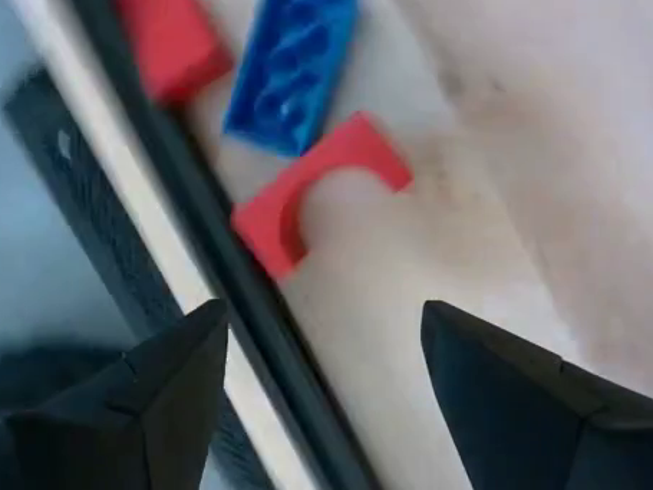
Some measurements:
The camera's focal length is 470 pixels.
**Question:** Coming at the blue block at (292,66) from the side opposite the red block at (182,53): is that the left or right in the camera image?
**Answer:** right

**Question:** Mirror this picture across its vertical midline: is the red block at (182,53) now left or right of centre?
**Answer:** right

